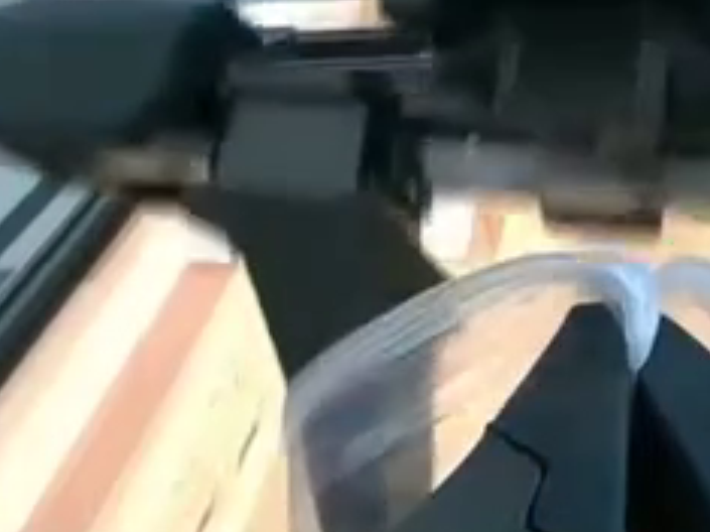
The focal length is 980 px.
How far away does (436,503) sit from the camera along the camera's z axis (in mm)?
65

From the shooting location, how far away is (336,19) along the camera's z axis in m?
0.748

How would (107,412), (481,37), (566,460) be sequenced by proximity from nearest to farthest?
(566,460) → (481,37) → (107,412)

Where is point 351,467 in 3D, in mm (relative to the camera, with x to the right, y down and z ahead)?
(0, 28, 143)

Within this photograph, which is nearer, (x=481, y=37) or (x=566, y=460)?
(x=566, y=460)

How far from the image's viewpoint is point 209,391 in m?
0.456

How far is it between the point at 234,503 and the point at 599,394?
33.5 cm

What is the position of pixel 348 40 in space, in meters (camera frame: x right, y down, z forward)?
(-0.003, -0.161, 0.703)

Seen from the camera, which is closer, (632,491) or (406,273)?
(632,491)

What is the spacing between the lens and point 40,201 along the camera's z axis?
2.195 m

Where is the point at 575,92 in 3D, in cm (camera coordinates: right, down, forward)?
(3.1, -2.4, 13.4)

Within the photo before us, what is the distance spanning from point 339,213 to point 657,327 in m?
0.057

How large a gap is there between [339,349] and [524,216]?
1.264 ft

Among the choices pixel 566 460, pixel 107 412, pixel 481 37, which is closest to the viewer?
pixel 566 460

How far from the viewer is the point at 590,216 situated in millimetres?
154

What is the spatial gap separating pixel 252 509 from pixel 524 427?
333mm

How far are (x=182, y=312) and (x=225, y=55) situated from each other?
36.2 cm

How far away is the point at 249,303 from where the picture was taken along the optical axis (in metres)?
0.505

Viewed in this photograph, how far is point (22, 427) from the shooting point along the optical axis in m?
0.461

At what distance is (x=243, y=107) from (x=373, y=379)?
4.5 cm

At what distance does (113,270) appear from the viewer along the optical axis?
0.549 m

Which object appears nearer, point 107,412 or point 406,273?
point 406,273

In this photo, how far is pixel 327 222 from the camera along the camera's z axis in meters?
0.141
